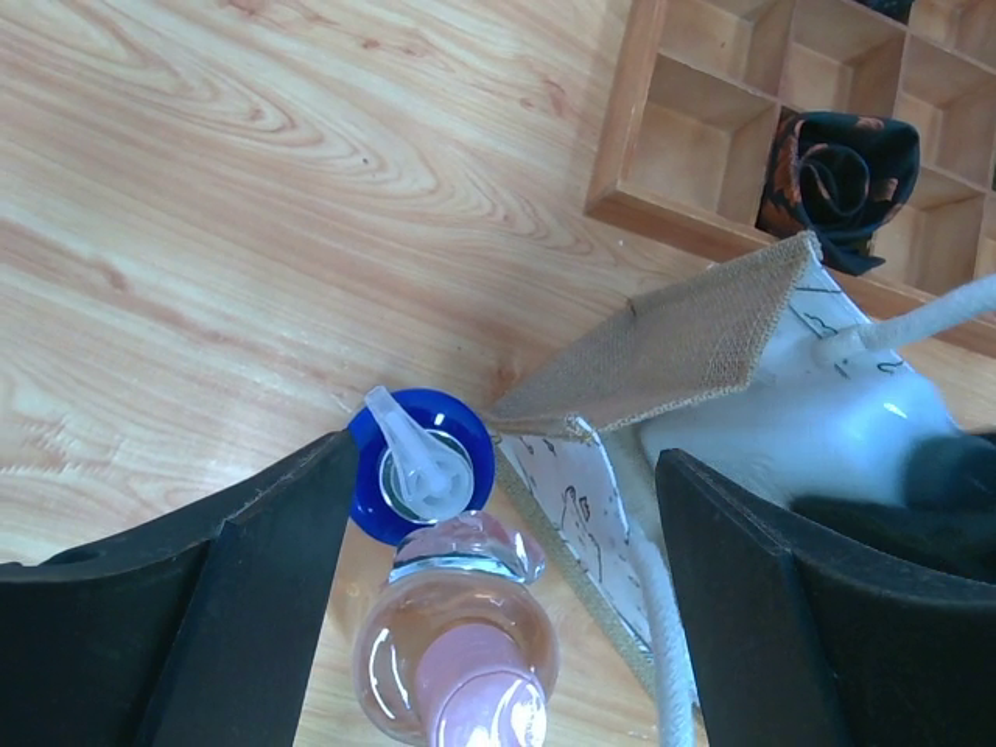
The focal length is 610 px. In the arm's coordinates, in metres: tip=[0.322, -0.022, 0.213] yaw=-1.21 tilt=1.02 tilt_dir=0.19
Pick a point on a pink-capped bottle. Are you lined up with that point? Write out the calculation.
Pink-capped bottle: pixel (458, 657)
Going straight down, the gripper lands at: (415, 453)
Gap right in the image ≈ -0.008 m (measured parallel to the ground, though from here the point appears right of the landing spot)
Gap up in the image ≈ -0.050 m
Image right, in the arm's axes = (cos(yaw), sin(yaw)) = (cos(-1.21), sin(-1.21)) = (0.353, -0.936)
Image up, in the arm's axes = (-sin(yaw), cos(yaw)) = (0.936, 0.353)
Move = gap right × image right + gap up × image up = -0.008 × (0.353, -0.936) + (-0.050) × (0.936, 0.353) = (-0.050, -0.010) m
Target = tip + move = (0.322, -0.022) + (-0.050, -0.010) = (0.272, -0.032) m
Length of the move = √((-0.050)² + (-0.010)²) = 0.051 m
Lined up (within 0.02 m)? 0.051 ≥ 0.02, so no
